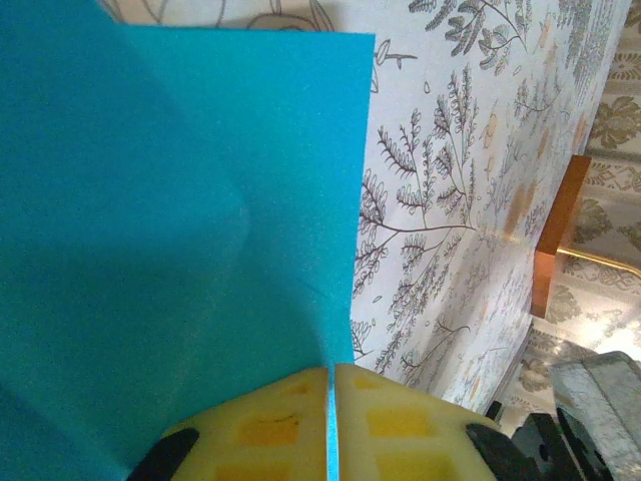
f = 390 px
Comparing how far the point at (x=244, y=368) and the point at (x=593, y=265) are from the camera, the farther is the point at (x=593, y=265).
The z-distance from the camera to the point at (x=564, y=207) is 391 millimeters.
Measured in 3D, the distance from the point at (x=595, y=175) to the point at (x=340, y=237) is 620 millimeters.
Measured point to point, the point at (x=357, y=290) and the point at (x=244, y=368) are 41 millimeters apart.
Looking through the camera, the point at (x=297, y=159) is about 66 millimeters away.
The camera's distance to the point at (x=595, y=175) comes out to 557 millimeters.
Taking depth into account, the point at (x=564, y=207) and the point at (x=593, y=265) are 256 millimeters apart.
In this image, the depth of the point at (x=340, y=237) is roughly 83 millimeters.
